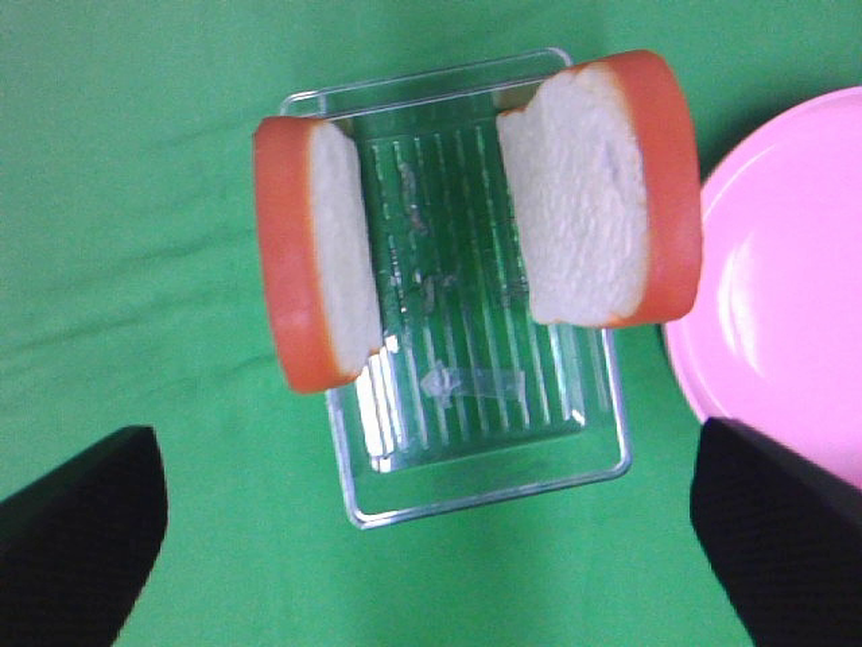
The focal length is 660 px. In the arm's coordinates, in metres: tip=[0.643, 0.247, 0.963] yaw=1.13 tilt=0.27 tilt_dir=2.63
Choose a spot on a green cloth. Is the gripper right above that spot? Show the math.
Green cloth: pixel (132, 320)
Where the gripper would land: (410, 311)
Gap right in the picture ≈ -0.145 m
Gap up in the picture ≈ -0.007 m
Picture right, in the arm's axes = (cos(yaw), sin(yaw)) = (cos(1.13), sin(1.13)) = (0.427, 0.904)
Picture up, in the arm's axes = (-sin(yaw), cos(yaw)) = (-0.904, 0.427)
Move = gap right × picture right + gap up × picture up = -0.145 × (0.427, 0.904) + (-0.007) × (-0.904, 0.427) = (-0.056, -0.134) m
Target = tip + move = (0.643, 0.247) + (-0.056, -0.134) = (0.587, 0.113) m
Distance to move = √((-0.056)² + (-0.134)²) = 0.145 m
Lined up (within 0.02 m)? 0.145 ≥ 0.02, so no
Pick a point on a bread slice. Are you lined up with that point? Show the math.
Bread slice: pixel (600, 151)
Where the gripper would land: (410, 311)
Gap right in the picture ≈ 0.064 m
Gap up in the picture ≈ 0.072 m
Picture right, in the arm's axes = (cos(yaw), sin(yaw)) = (cos(1.13), sin(1.13)) = (0.427, 0.904)
Picture up, in the arm's axes = (-sin(yaw), cos(yaw)) = (-0.904, 0.427)
Move = gap right × picture right + gap up × picture up = 0.064 × (0.427, 0.904) + 0.072 × (-0.904, 0.427) = (-0.038, 0.089) m
Target = tip + move = (0.643, 0.247) + (-0.038, 0.089) = (0.605, 0.336) m
Distance to move = √((-0.038)² + 0.089²) = 0.097 m
Lined up (within 0.02 m)? 0.097 ≥ 0.02, so no
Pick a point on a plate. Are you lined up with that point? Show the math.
Plate: pixel (764, 351)
Where the gripper would land: (410, 311)
Gap right in the picture ≈ 0.187 m
Gap up in the picture ≈ -0.017 m
Picture right, in the arm's axes = (cos(yaw), sin(yaw)) = (cos(1.13), sin(1.13)) = (0.427, 0.904)
Picture up, in the arm's axes = (-sin(yaw), cos(yaw)) = (-0.904, 0.427)
Move = gap right × picture right + gap up × picture up = 0.187 × (0.427, 0.904) + (-0.017) × (-0.904, 0.427) = (0.095, 0.162) m
Target = tip + move = (0.643, 0.247) + (0.095, 0.162) = (0.738, 0.409) m
Distance to move = √(0.095² + 0.162²) = 0.188 m
Lined up (within 0.02 m)? 0.188 ≥ 0.02, so no
